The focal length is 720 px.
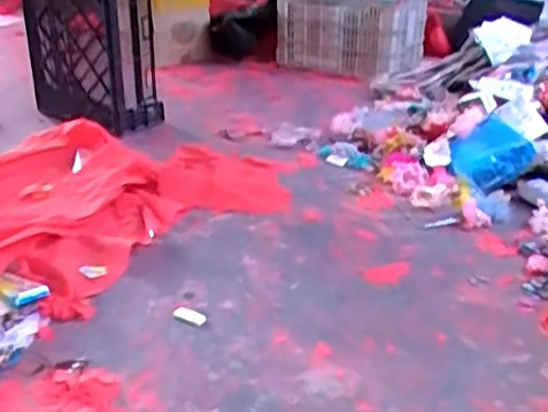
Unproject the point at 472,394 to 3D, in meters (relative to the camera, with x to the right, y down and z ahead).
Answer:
(0.321, 0.304, 1.171)

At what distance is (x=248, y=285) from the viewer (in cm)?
139.6

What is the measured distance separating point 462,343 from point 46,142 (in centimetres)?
120.0

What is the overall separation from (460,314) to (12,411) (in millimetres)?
791

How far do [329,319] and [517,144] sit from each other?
0.75 metres

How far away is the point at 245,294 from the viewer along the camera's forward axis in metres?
1.37

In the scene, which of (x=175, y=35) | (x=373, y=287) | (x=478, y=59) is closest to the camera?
(x=373, y=287)

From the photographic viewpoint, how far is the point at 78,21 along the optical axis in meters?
1.86

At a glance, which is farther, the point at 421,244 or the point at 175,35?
the point at 175,35

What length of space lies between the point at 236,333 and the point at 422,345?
1.073 feet

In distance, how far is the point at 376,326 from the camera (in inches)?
54.03

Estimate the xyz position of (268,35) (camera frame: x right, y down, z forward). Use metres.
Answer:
(-0.022, -0.660, 2.788)

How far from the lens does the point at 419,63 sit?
2690 millimetres

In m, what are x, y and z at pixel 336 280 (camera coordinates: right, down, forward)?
(0.131, 0.157, 1.527)

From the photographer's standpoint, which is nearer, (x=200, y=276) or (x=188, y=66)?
(x=200, y=276)

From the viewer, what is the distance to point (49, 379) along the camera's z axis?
1190 mm

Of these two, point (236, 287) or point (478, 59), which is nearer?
point (236, 287)

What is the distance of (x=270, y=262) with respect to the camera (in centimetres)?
152.5

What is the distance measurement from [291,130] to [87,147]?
565 millimetres

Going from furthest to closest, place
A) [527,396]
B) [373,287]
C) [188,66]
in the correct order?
[188,66] > [373,287] > [527,396]

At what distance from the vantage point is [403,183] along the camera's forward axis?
69.45 inches

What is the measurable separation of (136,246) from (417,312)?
596 mm

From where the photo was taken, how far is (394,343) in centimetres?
127.0
